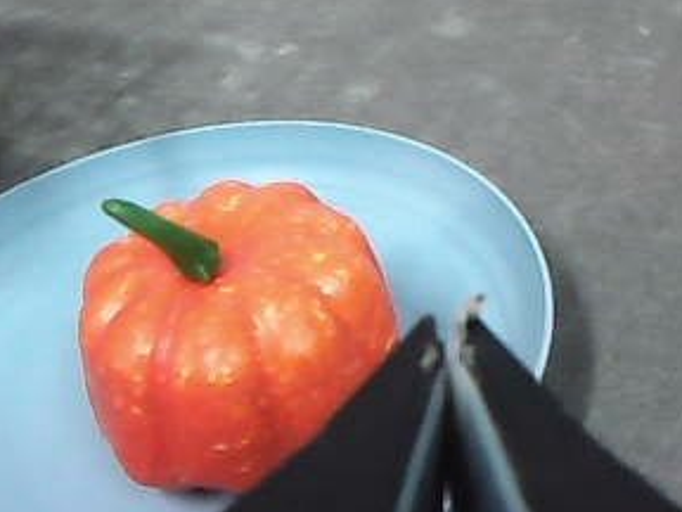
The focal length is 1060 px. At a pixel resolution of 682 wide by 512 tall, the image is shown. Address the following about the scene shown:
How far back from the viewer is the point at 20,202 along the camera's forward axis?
362 mm

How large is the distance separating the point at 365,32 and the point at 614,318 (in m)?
0.22

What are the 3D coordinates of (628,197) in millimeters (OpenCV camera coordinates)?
(97, -19, 352)

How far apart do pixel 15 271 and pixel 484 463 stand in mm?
284

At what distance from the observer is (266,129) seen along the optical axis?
14.73 inches

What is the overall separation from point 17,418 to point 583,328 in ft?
0.53

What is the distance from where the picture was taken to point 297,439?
256mm

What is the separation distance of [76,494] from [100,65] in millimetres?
248

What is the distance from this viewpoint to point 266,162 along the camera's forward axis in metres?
0.37

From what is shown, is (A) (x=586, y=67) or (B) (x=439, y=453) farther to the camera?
(A) (x=586, y=67)

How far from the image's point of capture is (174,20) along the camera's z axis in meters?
0.52

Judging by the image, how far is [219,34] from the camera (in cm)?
49.7

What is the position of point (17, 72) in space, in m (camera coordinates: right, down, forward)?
(-0.145, -0.083, 0.492)

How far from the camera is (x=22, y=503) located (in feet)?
0.95

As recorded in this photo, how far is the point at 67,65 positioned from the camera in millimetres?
490

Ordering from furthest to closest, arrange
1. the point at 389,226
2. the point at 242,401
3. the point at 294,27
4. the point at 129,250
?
the point at 294,27 > the point at 389,226 > the point at 129,250 > the point at 242,401

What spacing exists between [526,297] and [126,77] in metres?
0.25

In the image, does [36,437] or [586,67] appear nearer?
[36,437]

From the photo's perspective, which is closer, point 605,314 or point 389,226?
point 605,314

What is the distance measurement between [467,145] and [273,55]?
0.396 ft

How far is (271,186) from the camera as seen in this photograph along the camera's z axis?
287mm

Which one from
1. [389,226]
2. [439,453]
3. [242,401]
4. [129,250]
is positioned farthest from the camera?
[389,226]

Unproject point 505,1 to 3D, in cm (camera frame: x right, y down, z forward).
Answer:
(7.6, -11.8, 48.3)
